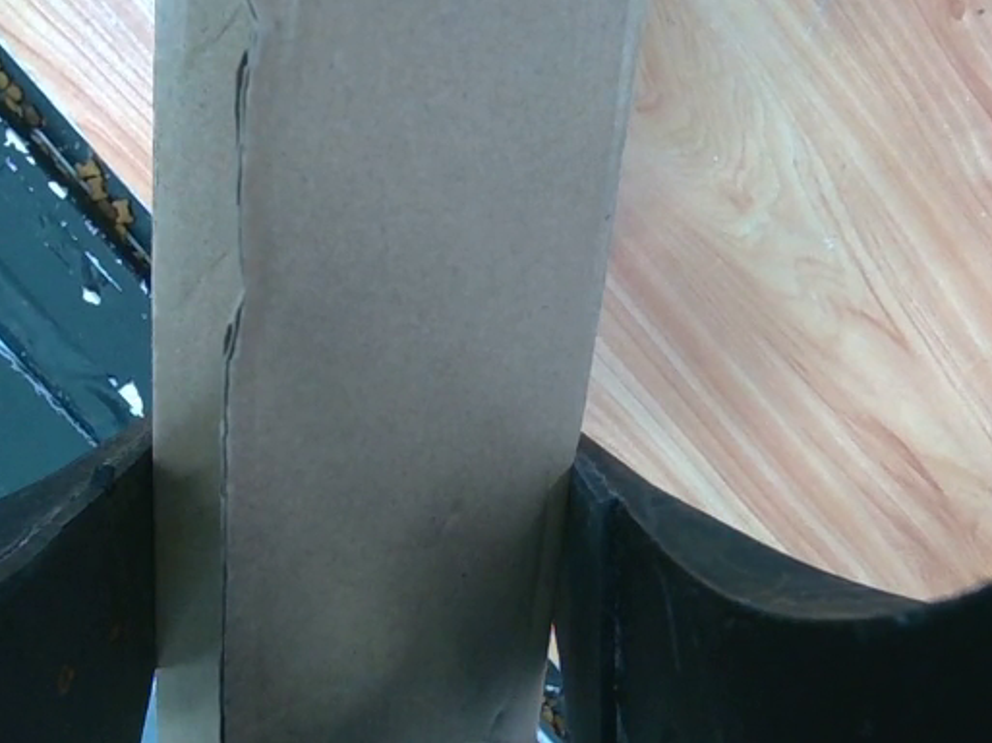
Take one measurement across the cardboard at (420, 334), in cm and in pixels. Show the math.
Actual size ≈ 6.1 cm
Endpoints: (155, 331), (592, 337)
Size in the image = √((592 - 155)² + (337 - 331)²) = 437 px
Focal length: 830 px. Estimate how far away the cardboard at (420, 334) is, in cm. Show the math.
Depth = focal length × actual size / size in the image = 830 × 6.1 / 437 = 11.6 cm
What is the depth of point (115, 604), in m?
0.110
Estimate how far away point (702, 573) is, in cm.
7.6
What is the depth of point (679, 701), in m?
0.072
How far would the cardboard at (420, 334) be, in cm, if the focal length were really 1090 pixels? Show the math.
Depth = focal length × actual size / size in the image = 1090 × 6.1 / 437 = 15.2 cm
